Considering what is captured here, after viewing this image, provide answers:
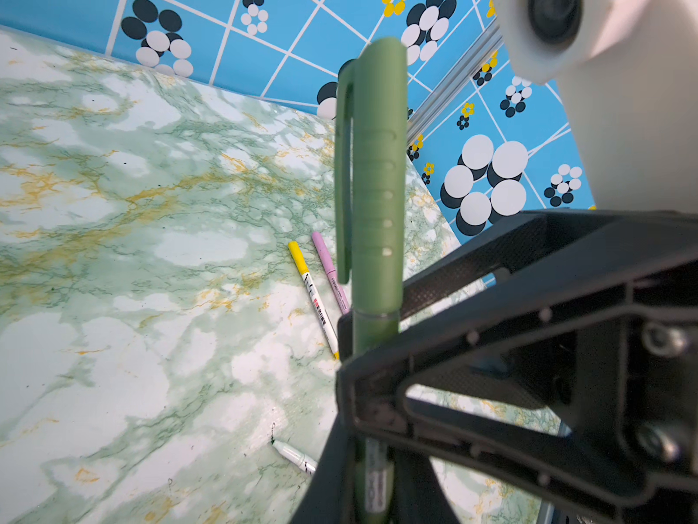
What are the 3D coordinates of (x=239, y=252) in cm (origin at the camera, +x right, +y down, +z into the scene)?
(-11.7, -1.2, 33.2)

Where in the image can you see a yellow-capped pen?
(314,299)

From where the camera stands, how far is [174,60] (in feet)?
1.352

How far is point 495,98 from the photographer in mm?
641

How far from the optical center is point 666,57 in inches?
2.31

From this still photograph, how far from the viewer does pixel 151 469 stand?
218 mm

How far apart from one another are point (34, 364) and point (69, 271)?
6.4 cm

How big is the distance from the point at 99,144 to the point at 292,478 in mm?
338

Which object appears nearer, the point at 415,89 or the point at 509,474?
the point at 509,474

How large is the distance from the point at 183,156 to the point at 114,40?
169 mm

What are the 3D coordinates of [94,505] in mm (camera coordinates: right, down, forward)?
(-150, 134, 199)

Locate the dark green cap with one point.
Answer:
(373, 181)

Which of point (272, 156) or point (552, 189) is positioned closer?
point (272, 156)

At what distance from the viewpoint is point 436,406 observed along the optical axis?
72 mm

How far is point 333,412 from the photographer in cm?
30.7

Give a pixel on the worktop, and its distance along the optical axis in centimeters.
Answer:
(71, 318), 23.0 centimeters

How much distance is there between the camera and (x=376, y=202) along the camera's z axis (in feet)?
0.209

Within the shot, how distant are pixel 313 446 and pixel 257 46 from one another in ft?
1.648

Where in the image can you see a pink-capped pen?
(330,272)

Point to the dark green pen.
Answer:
(374, 328)

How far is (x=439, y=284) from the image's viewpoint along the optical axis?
0.300ft

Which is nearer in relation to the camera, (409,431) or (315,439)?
(409,431)
